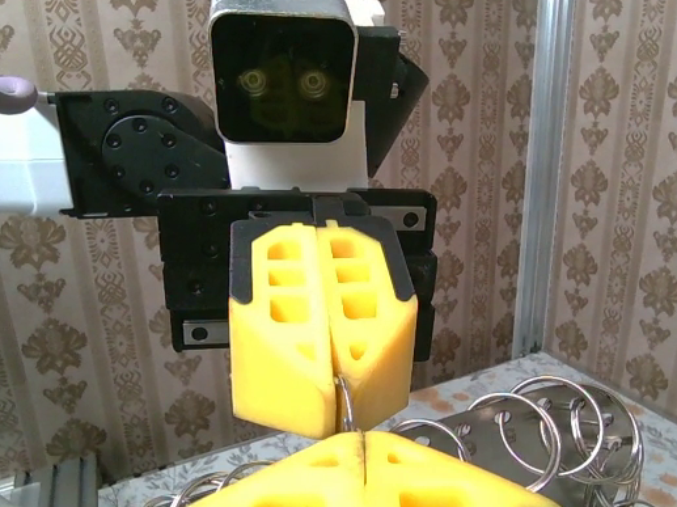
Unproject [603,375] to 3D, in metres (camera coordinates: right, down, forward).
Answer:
(0.437, 0.201, 0.820)

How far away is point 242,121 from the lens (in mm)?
166

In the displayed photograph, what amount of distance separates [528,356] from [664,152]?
384 millimetres

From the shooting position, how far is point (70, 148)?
9.19 inches

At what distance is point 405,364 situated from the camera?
0.14 m

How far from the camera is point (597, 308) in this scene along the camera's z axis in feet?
2.66

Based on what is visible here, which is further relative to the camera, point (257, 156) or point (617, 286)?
point (617, 286)

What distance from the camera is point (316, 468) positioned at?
3.02 inches

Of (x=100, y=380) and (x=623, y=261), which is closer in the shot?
(x=100, y=380)

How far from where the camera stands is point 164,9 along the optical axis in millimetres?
576

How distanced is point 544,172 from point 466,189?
0.14 meters

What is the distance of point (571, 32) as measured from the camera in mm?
776

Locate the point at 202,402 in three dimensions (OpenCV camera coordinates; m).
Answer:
(-0.189, 0.207, 0.712)

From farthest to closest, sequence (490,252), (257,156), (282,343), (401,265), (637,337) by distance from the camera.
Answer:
(490,252)
(637,337)
(257,156)
(401,265)
(282,343)

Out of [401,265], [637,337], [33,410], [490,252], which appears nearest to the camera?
[401,265]

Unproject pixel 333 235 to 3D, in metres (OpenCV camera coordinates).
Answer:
(-0.002, -0.006, 0.160)

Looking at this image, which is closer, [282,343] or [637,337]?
[282,343]

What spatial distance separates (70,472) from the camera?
2.068 feet

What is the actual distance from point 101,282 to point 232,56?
537 mm

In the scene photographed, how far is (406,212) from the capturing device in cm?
19.7

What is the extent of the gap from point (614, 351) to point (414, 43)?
0.57 m

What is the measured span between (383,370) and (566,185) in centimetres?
80.7

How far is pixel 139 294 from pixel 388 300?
1.853 feet
